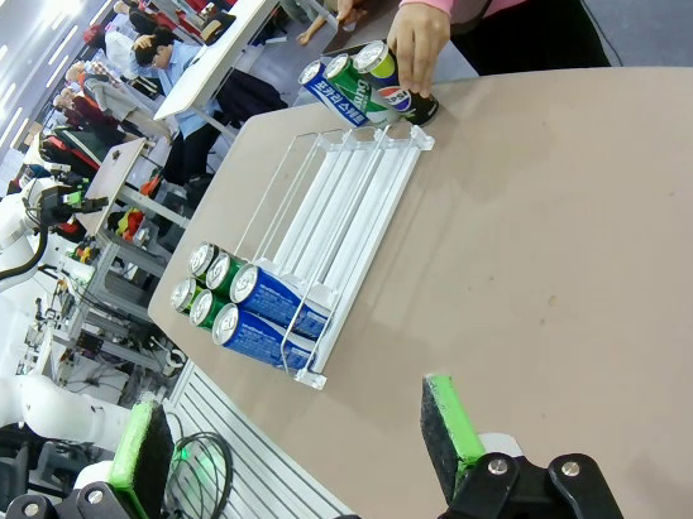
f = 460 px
Input: how far apart the point at (381, 413) and the point at (109, 259)
Give it in cm. Just the number.
Output: 233.0
Input: how far apart the point at (76, 59) and the point at (25, 126)
Give it in cm. Just the number.
Output: 89.1
Input: how far apart the point at (402, 142) and the point at (445, 313)
Give it in cm. Just the number.
Output: 28.8
